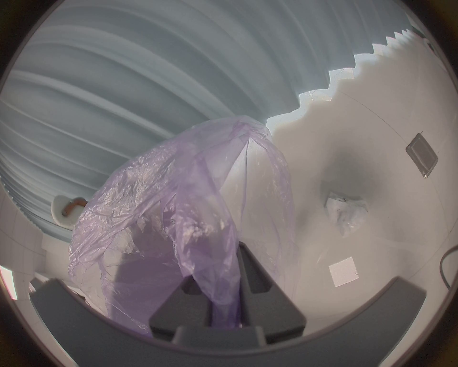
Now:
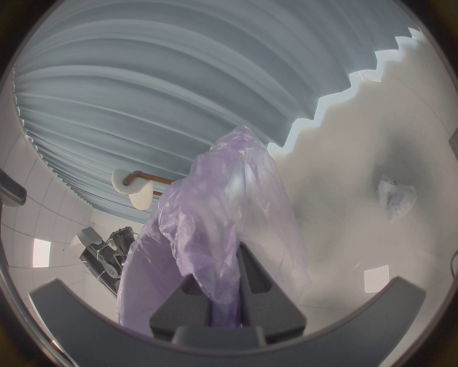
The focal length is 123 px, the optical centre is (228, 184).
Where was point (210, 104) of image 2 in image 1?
[151, 125]
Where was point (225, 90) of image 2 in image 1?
[168, 110]
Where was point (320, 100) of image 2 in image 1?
[268, 121]
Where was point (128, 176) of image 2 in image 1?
[67, 206]
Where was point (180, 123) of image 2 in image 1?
[121, 144]
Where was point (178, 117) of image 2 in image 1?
[119, 137]
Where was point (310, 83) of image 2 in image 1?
[258, 104]
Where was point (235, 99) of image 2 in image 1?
[179, 120]
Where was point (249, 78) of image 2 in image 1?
[195, 97]
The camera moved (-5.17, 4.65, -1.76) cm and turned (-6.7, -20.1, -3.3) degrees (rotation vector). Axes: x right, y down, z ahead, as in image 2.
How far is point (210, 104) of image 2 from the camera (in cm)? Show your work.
Same point in image 1: (151, 125)
Lens distortion: too large to triangulate
Depth by eye ~ 43.9 cm
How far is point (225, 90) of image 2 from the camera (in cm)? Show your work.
Same point in image 1: (168, 110)
Lens distortion: too large to triangulate
Depth by eye ~ 42.9 cm
